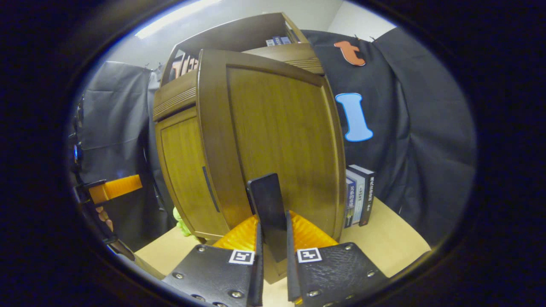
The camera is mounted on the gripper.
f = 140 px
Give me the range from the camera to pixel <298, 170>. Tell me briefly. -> The camera sees pixel <298, 170> at a depth of 15.2cm.
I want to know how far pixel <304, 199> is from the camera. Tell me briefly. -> The range from the camera to pixel <304, 199> is 15.6cm.
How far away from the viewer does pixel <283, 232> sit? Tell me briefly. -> From the viewpoint of this photo, pixel <283, 232> is 10.6cm away.
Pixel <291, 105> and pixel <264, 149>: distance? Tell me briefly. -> Between pixel <291, 105> and pixel <264, 149>, the distance is 7.0cm.
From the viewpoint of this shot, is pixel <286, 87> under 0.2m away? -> yes
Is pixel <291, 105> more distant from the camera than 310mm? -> no
